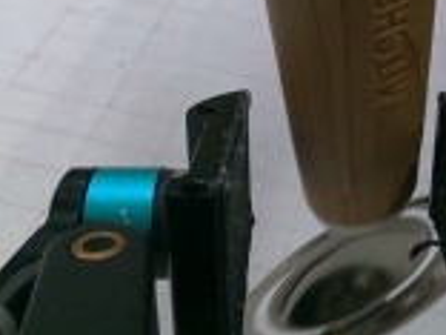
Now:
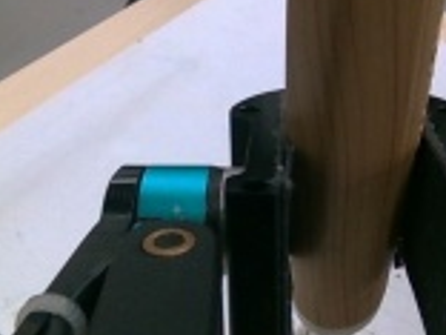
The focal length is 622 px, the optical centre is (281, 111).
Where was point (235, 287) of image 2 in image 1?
on the gripper
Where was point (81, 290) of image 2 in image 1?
on the gripper
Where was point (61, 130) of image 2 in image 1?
out of view
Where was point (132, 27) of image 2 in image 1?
out of view
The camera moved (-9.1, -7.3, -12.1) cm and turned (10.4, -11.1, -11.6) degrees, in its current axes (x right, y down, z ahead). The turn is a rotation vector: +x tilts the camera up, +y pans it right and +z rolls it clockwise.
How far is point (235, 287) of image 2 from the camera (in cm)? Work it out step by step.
In image 1: it moves with the camera, so can't triangulate
Depth ≈ 7.9 cm
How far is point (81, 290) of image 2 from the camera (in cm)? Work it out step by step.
In image 1: it moves with the camera, so can't triangulate
Depth ≈ 6.9 cm
